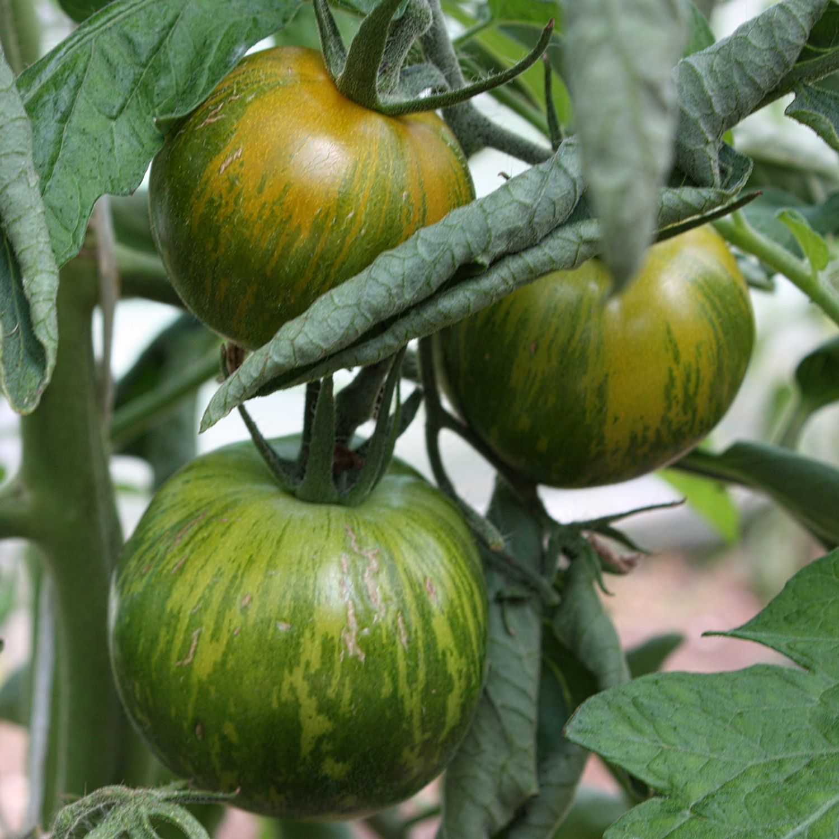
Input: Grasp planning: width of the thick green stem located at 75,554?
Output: My estimate is 1.4 cm.
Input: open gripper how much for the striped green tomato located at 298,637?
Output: The striped green tomato located at 298,637: about 5.5 cm.
